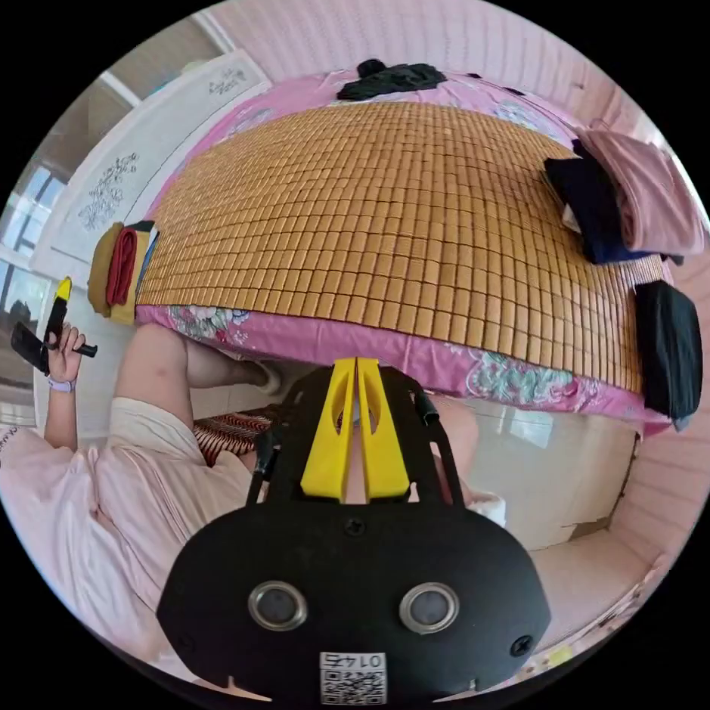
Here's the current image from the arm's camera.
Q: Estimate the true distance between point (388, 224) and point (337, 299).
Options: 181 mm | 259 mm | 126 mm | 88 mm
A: 181 mm
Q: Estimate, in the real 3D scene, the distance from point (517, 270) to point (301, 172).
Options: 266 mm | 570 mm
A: 570 mm
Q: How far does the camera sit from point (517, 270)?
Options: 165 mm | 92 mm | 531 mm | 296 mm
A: 296 mm
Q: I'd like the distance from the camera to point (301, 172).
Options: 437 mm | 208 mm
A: 437 mm
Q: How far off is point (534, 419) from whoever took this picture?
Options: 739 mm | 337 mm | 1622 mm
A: 739 mm
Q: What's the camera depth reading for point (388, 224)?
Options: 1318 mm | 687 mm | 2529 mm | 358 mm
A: 358 mm
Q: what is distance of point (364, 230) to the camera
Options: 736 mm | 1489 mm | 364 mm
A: 364 mm
